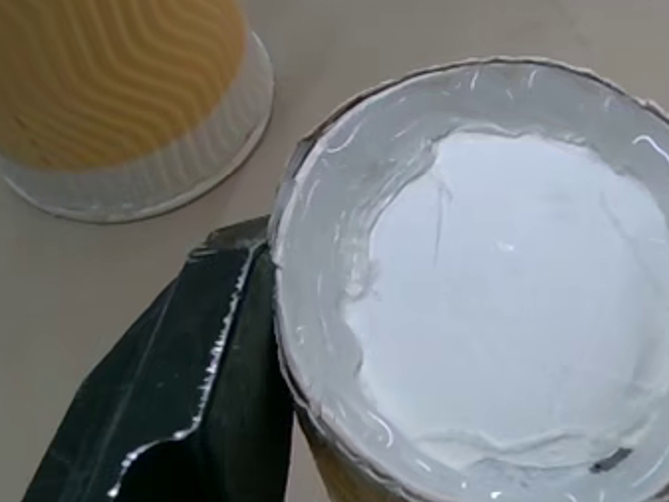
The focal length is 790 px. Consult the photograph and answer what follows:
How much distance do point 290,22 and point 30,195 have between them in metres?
0.077

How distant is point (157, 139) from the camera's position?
17.2cm

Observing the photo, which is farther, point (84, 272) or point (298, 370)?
point (84, 272)

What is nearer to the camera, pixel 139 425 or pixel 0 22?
pixel 139 425

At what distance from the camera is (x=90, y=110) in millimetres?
160

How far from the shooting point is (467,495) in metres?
0.069

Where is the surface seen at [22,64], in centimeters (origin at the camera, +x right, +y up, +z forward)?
(-5.7, 3.4, 14.9)

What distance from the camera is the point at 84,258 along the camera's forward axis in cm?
17.9

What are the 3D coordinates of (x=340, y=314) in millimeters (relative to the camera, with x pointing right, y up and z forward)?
(1, -6, 80)

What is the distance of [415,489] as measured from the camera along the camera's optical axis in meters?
0.069

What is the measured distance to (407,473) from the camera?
0.071m

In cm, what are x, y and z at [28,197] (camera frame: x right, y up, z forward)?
(-6.9, 1.3, 18.7)

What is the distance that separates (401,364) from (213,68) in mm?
114

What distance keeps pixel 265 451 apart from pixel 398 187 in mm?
31

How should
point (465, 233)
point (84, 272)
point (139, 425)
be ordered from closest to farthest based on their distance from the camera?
point (139, 425)
point (465, 233)
point (84, 272)

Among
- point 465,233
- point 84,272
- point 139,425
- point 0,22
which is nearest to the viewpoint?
point 139,425

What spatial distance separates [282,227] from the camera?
8.3 cm

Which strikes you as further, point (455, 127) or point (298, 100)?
point (298, 100)

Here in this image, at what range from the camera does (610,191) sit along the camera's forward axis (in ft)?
0.270

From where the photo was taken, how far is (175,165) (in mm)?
179

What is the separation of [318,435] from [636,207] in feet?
0.132

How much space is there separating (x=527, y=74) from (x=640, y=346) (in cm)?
3.4
